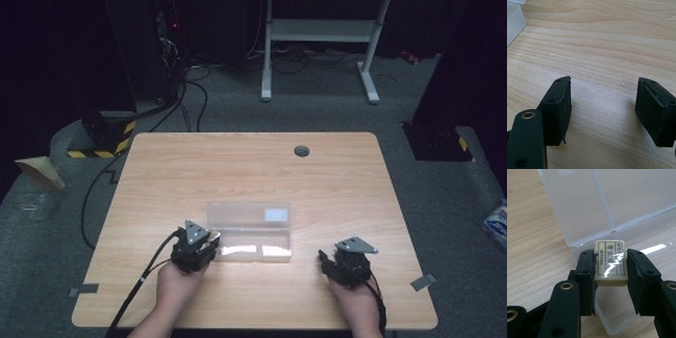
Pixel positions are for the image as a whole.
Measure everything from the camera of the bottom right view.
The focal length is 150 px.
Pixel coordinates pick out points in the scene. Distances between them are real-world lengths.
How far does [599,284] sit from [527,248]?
0.093 metres

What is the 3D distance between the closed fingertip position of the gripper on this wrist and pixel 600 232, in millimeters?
36

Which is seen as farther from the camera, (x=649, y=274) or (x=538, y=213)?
(x=538, y=213)

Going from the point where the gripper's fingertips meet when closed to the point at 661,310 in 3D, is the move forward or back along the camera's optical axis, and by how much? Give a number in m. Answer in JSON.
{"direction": "back", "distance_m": 0.043}

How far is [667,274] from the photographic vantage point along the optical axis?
0.437 ft

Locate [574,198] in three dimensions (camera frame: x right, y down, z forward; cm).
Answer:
(-1.3, -4.5, 12.4)

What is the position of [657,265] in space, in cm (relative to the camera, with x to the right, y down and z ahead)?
(6.0, 1.1, 13.8)

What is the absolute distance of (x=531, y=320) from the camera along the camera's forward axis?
0.209 ft

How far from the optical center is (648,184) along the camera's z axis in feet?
0.462

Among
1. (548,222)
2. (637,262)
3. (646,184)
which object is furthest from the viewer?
(548,222)

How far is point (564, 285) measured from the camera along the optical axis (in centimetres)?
7.2

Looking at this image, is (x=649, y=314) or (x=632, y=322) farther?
(x=632, y=322)

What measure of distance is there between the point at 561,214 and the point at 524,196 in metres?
0.102

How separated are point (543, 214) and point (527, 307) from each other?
104mm

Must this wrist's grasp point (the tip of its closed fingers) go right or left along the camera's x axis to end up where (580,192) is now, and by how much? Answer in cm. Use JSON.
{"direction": "left", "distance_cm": 2.2}

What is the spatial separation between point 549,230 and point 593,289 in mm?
105

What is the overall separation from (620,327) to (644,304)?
0.156ft

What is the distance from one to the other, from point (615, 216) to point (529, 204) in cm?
11.1

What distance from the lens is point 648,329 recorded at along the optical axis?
0.112 m

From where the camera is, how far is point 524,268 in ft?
0.462

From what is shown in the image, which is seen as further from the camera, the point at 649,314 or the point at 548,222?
the point at 548,222

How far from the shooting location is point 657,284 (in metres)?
0.073

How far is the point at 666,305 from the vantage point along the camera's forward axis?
0.061m

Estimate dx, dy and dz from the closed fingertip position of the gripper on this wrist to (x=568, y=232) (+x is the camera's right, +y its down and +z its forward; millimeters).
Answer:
(-33, -25, 17)

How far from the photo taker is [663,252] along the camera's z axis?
0.476 ft

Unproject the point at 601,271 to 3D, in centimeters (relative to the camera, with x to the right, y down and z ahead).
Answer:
(0.6, 1.1, 9.6)

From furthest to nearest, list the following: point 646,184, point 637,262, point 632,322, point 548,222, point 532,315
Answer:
point 548,222 → point 646,184 → point 632,322 → point 637,262 → point 532,315
